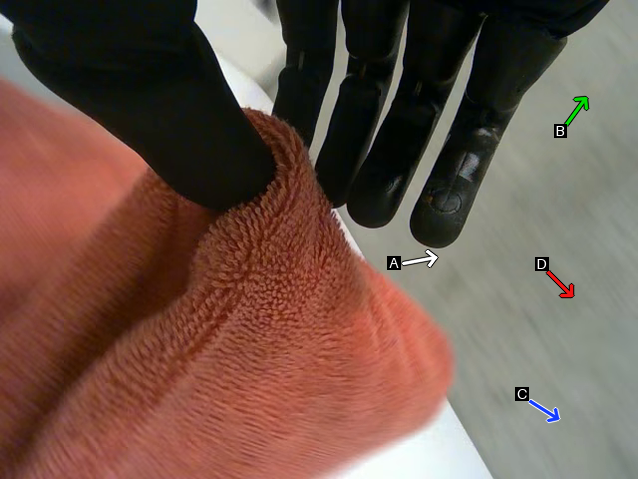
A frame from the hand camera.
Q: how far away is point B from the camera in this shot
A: 0.563 m
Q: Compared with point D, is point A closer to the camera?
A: No
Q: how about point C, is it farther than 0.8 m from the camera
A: No
